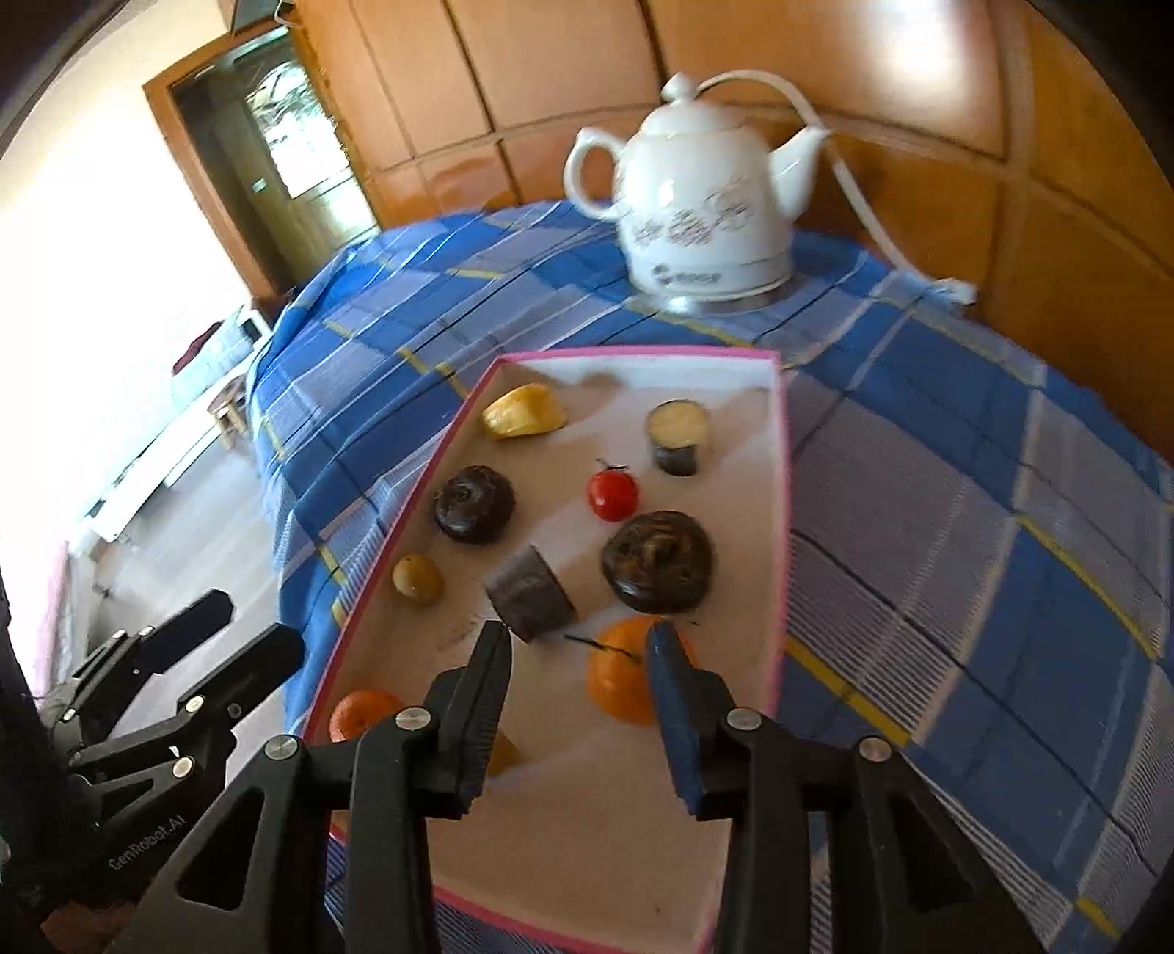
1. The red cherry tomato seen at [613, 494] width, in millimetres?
Something like 24 millimetres.
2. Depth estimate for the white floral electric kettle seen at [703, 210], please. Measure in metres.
Maybe 0.259 metres.
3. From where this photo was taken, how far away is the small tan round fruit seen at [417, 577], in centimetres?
Somewhere near 21.3 centimetres.
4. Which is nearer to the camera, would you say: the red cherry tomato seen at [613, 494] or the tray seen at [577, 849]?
It's the tray.
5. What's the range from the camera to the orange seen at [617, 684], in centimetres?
15.0 centimetres, roughly.
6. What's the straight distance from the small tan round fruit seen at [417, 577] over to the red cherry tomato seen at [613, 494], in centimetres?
Looks like 10.5 centimetres.
